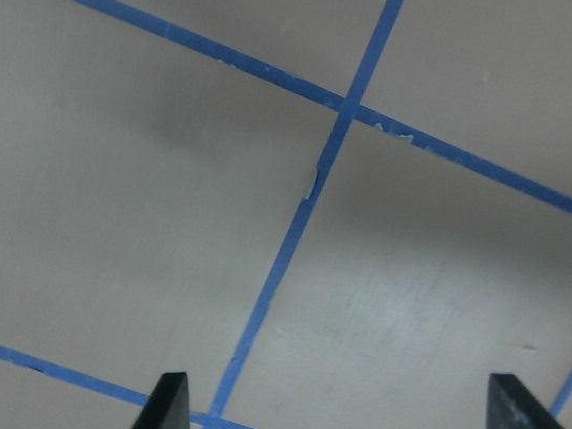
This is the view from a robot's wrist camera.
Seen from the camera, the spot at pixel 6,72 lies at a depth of 0.334m.
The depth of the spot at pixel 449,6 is 0.335m.
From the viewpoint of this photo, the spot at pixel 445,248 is 0.373m away.
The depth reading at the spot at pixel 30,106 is 0.339m.
